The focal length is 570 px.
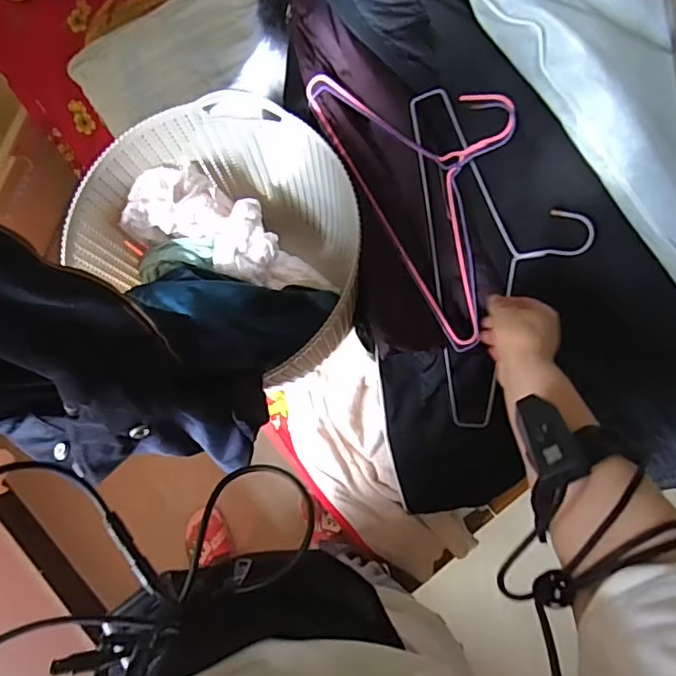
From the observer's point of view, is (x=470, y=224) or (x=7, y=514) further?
(x=7, y=514)

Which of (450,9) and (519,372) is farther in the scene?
(450,9)

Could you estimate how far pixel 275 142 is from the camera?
0.787 m

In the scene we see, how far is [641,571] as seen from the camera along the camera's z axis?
334 mm

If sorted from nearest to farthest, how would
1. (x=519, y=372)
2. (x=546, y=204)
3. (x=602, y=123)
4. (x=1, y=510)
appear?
(x=519, y=372), (x=602, y=123), (x=546, y=204), (x=1, y=510)

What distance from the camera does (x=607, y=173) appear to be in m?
0.619

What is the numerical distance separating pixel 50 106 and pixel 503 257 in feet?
2.801

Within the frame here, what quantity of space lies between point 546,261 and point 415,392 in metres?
0.247

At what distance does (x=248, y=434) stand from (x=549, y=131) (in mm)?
465

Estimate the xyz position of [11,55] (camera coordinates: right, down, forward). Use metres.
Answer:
(-0.585, -0.507, 1.017)

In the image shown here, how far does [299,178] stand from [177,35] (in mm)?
417

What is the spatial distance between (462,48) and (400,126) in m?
0.111

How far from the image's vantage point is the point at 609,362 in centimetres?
76.0

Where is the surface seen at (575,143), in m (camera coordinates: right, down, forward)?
(0.261, -0.214, 0.623)

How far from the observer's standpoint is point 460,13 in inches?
26.04

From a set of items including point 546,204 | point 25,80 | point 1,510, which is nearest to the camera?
point 546,204

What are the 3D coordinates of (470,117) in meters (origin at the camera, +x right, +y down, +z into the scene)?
(0.155, -0.257, 0.662)

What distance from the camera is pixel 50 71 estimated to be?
1.021 metres

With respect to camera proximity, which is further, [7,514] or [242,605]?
[7,514]

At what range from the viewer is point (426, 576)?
932 millimetres

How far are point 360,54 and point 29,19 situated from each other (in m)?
0.707

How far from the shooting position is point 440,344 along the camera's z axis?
29.34 inches

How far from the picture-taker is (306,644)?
1.242 ft
